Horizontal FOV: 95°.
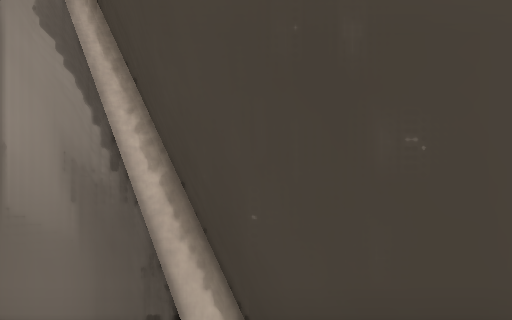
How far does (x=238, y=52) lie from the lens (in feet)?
0.331

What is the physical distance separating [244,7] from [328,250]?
0.320 ft

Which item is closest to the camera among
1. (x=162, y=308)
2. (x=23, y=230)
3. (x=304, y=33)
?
(x=304, y=33)

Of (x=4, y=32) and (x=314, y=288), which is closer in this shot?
(x=314, y=288)

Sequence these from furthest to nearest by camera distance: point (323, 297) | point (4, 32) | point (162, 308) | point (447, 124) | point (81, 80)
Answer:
1. point (81, 80)
2. point (162, 308)
3. point (4, 32)
4. point (323, 297)
5. point (447, 124)

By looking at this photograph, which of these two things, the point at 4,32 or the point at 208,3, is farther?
the point at 4,32

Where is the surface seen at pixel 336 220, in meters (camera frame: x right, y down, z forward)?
(0.028, 0.021, 0.084)

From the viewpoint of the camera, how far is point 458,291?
5.3 cm

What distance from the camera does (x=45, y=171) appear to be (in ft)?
0.437

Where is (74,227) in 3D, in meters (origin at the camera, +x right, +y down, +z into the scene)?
(-0.108, 0.040, 0.141)

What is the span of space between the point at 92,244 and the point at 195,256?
0.359 meters

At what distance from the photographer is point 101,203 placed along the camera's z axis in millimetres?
222

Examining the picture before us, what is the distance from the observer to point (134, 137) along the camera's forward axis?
2.004 ft

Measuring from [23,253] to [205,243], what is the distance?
44.0cm

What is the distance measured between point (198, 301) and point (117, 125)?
0.472 metres

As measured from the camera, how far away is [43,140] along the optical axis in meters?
0.148

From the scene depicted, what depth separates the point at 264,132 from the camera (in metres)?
0.107

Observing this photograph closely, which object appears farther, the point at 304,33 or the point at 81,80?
the point at 81,80

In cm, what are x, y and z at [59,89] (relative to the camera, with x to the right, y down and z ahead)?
(-20.0, -7.2, 24.2)

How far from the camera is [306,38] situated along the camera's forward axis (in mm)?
65

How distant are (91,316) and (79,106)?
0.285 m

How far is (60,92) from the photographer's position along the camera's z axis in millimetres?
241

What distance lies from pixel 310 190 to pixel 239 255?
0.198 meters
